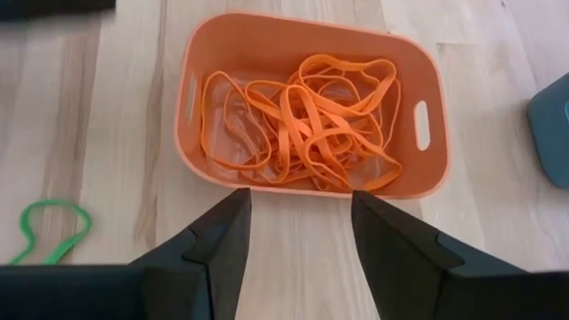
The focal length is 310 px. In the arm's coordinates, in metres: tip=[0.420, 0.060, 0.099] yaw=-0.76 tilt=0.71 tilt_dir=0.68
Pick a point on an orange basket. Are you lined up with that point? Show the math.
Orange basket: pixel (255, 46)
Spot straight below the gripper: (272, 229)
Gap right in the image ≈ -0.017 m
Gap up in the image ≈ 0.114 m
Image right, in the arm's axes = (cos(yaw), sin(yaw)) = (cos(-0.76), sin(-0.76)) = (0.725, -0.689)
Image up, in the arm's axes = (-sin(yaw), cos(yaw)) = (0.689, 0.725)
Move = gap right × image right + gap up × image up = -0.017 × (0.725, -0.689) + 0.114 × (0.689, 0.725) = (0.066, 0.094) m
Goal = tip + move = (0.420, 0.060) + (0.066, 0.094) = (0.486, 0.154) m
Distance to move = √(0.066² + 0.094²) = 0.115 m
Lined up (within 0.02 m)? 0.115 ≥ 0.02, so no
